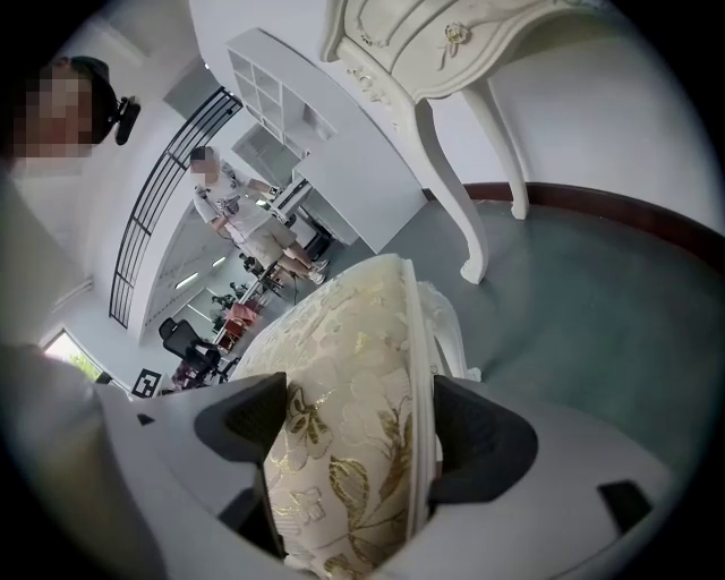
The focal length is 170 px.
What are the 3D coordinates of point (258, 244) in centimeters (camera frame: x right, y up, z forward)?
(-89.1, 42.4, 136.4)

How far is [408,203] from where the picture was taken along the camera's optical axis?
3.663 ft

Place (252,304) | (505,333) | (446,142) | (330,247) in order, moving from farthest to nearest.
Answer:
1. (252,304)
2. (330,247)
3. (446,142)
4. (505,333)

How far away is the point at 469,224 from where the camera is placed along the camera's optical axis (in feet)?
1.224

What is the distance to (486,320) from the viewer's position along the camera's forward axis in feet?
1.423

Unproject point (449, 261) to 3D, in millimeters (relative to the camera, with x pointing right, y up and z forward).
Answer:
(385, 132, 678)

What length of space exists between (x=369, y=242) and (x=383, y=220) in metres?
0.182

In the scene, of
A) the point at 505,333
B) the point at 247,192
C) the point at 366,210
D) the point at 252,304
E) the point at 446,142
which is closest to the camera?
the point at 505,333

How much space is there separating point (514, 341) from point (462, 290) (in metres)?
0.249

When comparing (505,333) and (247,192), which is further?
(247,192)

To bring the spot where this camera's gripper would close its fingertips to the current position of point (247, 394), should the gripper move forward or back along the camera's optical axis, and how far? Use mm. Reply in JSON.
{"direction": "back", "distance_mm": 54}

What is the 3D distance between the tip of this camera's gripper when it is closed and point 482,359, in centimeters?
45.3

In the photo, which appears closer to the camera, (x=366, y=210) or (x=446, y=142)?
(x=446, y=142)

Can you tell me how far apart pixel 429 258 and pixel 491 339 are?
0.476m

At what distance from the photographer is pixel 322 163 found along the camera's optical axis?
856 mm

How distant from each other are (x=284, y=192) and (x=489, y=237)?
107.8 centimetres

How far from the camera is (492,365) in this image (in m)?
0.354

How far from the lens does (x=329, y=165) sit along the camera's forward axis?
2.864ft

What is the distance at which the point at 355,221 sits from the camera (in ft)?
3.431

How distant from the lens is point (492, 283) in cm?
48.0

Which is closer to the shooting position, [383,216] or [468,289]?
[468,289]

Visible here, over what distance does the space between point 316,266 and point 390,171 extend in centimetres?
120.1

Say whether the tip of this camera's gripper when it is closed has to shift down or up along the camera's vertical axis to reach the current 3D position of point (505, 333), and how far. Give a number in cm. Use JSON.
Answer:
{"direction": "down", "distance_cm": 6.0}

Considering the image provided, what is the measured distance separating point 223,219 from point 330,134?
1234 millimetres

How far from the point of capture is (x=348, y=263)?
4.768ft

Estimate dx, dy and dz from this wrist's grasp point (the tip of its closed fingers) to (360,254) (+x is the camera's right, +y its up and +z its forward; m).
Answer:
(0.019, 0.360, 1.272)

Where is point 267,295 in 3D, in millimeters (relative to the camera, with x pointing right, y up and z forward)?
(-2083, -76, 3632)
